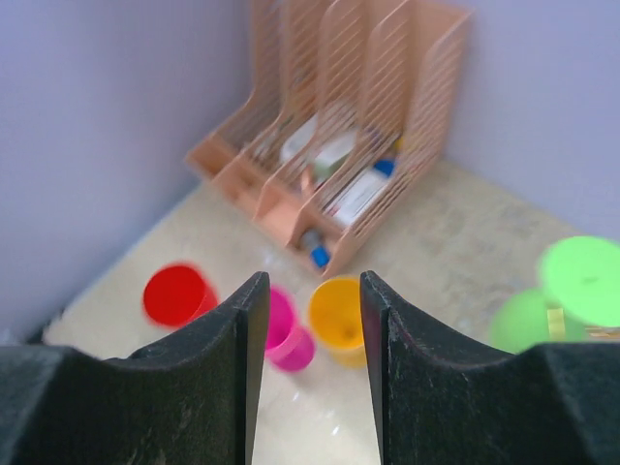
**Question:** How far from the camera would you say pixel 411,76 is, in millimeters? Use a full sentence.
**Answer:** Relative to the camera, pixel 411,76 sits at a depth of 591 millimeters.

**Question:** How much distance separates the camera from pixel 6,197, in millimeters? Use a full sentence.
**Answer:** Pixel 6,197 is at a depth of 534 millimeters.

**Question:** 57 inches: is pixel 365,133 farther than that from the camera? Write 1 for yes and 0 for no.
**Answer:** 0

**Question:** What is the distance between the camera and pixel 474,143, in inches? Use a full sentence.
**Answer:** The distance from the camera to pixel 474,143 is 24.5 inches.

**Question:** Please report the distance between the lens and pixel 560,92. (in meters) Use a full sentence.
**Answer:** Along the camera's viewing axis, pixel 560,92 is 0.464 meters out.

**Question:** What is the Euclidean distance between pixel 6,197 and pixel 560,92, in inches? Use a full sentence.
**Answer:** The real-world distance between pixel 6,197 and pixel 560,92 is approximately 29.8 inches.

